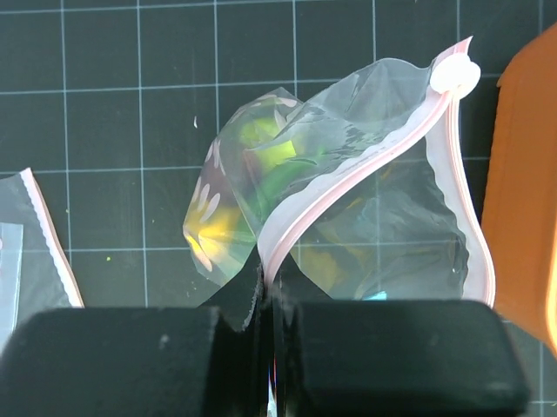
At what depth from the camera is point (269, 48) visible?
44.6 cm

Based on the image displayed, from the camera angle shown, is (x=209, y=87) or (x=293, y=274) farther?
(x=209, y=87)

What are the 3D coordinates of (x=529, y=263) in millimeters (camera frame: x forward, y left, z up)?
(312, -231, -49)

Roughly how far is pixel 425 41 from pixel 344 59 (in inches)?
4.23

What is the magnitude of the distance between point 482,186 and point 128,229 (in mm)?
471

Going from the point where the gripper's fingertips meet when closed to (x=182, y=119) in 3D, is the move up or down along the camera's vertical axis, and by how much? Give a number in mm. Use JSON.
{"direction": "up", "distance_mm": 139}

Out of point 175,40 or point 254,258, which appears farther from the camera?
point 175,40

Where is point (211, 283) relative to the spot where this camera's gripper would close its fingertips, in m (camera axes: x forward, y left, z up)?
(0.305, 0.087, -0.079)

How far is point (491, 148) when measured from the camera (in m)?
0.440

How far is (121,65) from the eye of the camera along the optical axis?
0.452m

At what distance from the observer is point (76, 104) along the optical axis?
0.455 m

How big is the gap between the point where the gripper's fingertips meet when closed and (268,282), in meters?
0.041

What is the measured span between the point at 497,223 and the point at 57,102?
1.881 feet

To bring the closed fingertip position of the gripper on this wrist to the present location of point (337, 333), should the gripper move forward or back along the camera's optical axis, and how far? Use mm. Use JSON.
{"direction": "back", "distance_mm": 116}

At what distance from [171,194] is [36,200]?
0.605ft

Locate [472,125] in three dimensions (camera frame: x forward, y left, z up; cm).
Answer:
(44.0, -25.1, 11.1)

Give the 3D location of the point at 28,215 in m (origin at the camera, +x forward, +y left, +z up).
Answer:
(0.459, 0.341, -0.006)

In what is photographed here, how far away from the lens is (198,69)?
0.449 m

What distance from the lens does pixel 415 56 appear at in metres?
0.441

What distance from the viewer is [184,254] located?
1.494ft

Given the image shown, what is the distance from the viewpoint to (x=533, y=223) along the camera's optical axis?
31.4 centimetres

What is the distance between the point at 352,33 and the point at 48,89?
41.3 centimetres

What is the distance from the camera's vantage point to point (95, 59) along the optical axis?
0.453 m

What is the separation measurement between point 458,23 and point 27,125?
0.588 m
